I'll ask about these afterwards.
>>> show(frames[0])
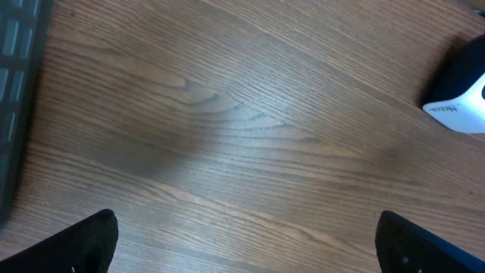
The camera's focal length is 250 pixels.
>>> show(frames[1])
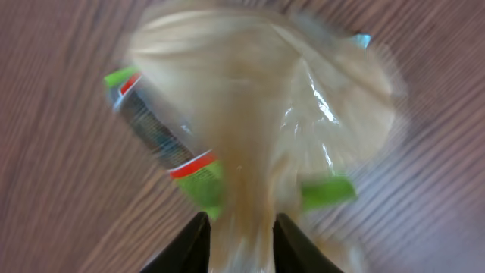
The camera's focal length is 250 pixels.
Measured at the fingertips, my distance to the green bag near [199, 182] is 147 mm.
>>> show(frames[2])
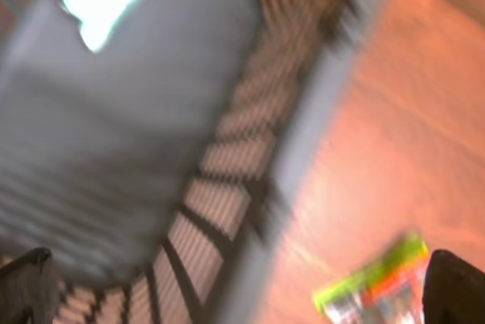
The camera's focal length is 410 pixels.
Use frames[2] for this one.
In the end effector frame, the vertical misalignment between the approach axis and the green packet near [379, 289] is 305 mm down.
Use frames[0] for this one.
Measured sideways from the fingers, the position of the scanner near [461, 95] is 266 mm right.
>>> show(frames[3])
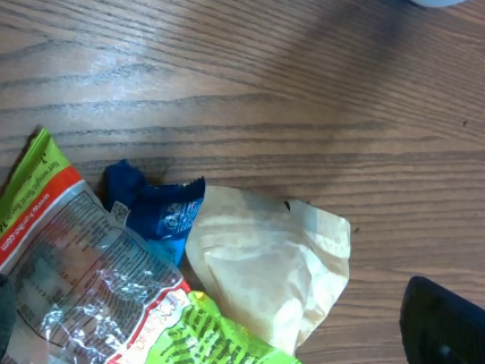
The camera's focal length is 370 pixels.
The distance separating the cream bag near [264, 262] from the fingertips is 117 mm.
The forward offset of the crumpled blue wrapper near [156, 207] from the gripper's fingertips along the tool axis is 84 mm.
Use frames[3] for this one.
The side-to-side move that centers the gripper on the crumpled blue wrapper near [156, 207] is 22 mm left.
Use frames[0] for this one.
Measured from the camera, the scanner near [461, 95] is 298 mm away.
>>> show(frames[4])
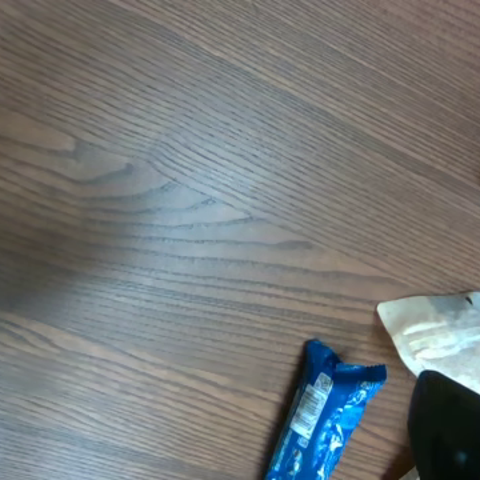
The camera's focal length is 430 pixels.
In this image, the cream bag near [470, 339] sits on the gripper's right.
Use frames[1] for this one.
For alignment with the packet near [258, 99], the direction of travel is right.
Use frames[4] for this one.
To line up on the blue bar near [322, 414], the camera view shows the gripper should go down.
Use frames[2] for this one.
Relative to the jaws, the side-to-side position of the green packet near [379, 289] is 167 mm right.
